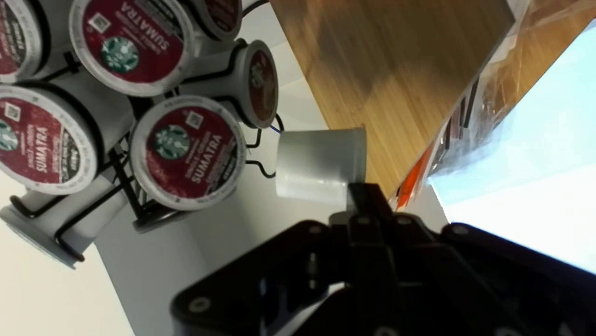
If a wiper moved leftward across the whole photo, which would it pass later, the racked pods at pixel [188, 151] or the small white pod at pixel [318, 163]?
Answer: The racked pods.
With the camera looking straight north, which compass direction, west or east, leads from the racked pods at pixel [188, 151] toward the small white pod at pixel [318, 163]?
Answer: East.
